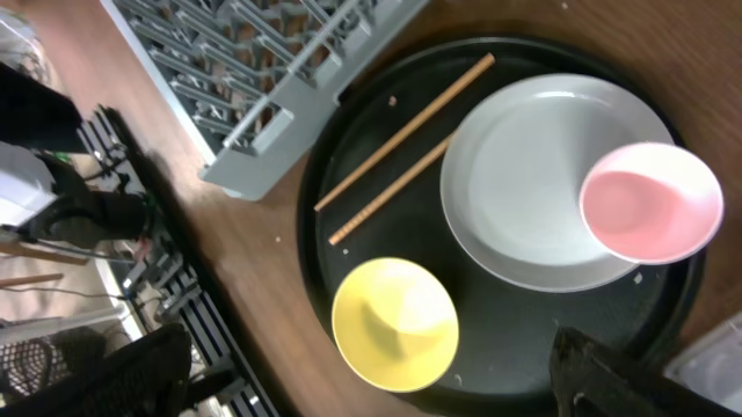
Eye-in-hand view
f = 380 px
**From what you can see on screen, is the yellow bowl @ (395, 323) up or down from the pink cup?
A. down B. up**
A. down

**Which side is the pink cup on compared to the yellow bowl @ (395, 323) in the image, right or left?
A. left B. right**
B. right

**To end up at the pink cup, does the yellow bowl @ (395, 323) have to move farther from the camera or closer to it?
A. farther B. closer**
B. closer

